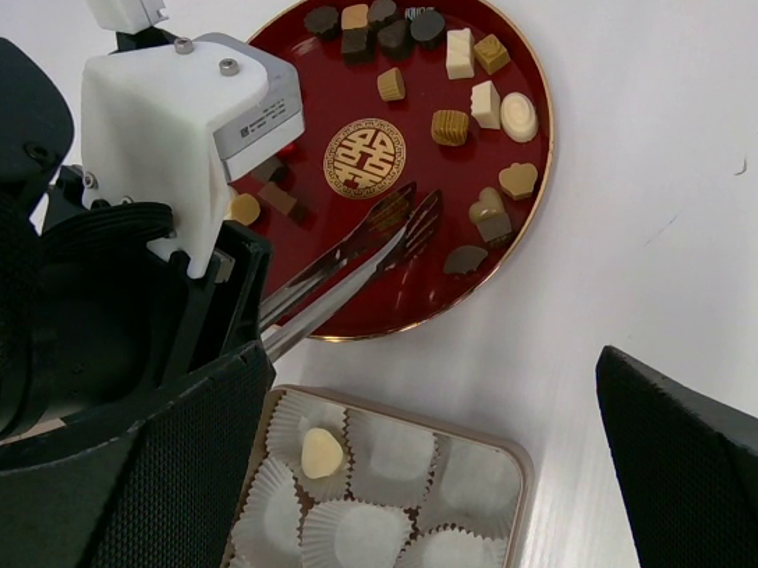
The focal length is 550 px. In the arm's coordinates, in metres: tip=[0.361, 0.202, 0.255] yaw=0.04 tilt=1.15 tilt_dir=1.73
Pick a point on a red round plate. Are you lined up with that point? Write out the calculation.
Red round plate: at (340, 93)
Where the gripper would land, going straight down: (524, 404)
Gap right in the image ≈ -0.143 m
Gap up in the image ≈ 0.256 m
Image right, in the arm's axes = (cos(yaw), sin(yaw)) = (cos(0.04), sin(0.04)) = (0.999, 0.040)
Image up, in the arm's axes = (-sin(yaw), cos(yaw)) = (-0.040, 0.999)
Move = gap right × image right + gap up × image up = -0.143 × (0.999, 0.040) + 0.256 × (-0.040, 0.999) = (-0.153, 0.250) m
Goal = tip + move = (0.361, 0.202) + (-0.153, 0.250) = (0.208, 0.452) m
Distance to move = √((-0.153)² + 0.250²) = 0.293 m
Lined up (within 0.02 m)? 0.293 ≥ 0.02, so no
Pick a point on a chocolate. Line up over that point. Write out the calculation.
Chocolate: at (429, 27)
Where the gripper would land, going straight down: (524, 404)
Gap right in the image ≈ -0.063 m
Gap up in the image ≈ 0.300 m
Image right, in the arm's axes = (cos(yaw), sin(yaw)) = (cos(0.04), sin(0.04)) = (0.999, 0.040)
Image up, in the arm's axes = (-sin(yaw), cos(yaw)) = (-0.040, 0.999)
Move = gap right × image right + gap up × image up = -0.063 × (0.999, 0.040) + 0.300 × (-0.040, 0.999) = (-0.075, 0.297) m
Goal = tip + move = (0.361, 0.202) + (-0.075, 0.297) = (0.286, 0.499) m
Distance to move = √((-0.075)² + 0.297²) = 0.306 m
Lined up to begin with (within 0.02 m)? 0.306 ≥ 0.02, so no
